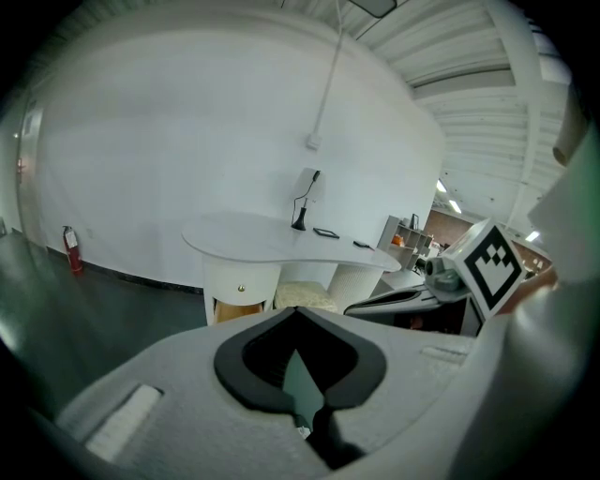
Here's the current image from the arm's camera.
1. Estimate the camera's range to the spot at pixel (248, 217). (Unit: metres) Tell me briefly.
Depth: 0.826 m.
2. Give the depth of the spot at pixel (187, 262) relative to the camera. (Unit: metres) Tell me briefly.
Around 0.907 m.
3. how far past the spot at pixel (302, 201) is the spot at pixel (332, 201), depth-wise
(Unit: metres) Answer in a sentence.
That's about 0.173 m.
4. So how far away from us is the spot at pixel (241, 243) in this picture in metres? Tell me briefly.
Somewhere near 0.491 m.
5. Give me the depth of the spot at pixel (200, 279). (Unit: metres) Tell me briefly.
Roughly 0.988 m.
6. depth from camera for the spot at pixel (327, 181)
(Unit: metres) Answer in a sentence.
I'd say 1.023 m.
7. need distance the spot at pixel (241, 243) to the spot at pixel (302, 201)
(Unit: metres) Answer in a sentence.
That's roughly 0.558 m.
